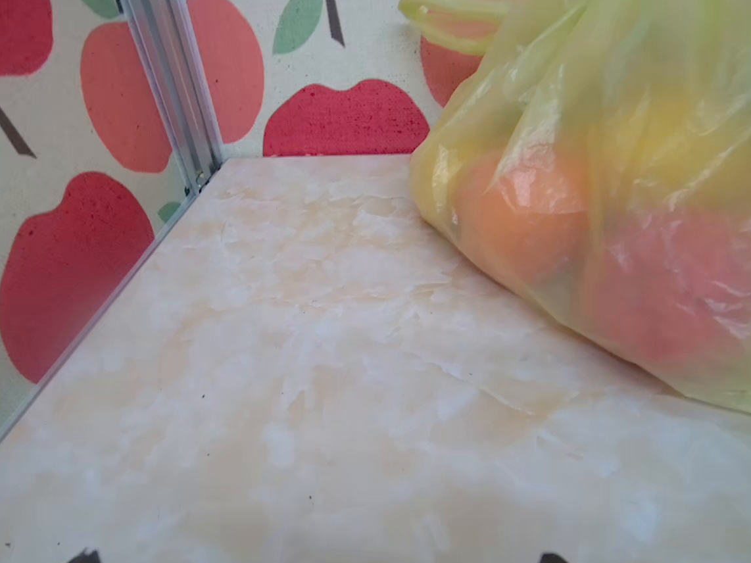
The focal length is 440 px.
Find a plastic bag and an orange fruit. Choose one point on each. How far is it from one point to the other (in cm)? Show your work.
Plastic bag: pixel (687, 159), depth ≈ 16.5 cm
Orange fruit: pixel (520, 208), depth ≈ 21.6 cm
Gap in the image plane ≈ 4.0 cm
Depth gap = 21.6 - 16.5 = 5.1 cm
Total distance = √(gap in the image plane² + depth gap²) = √(4.0² + 5.1²) = 6.5 cm
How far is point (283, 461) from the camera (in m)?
0.207
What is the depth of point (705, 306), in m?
0.166
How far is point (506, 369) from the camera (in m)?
0.225
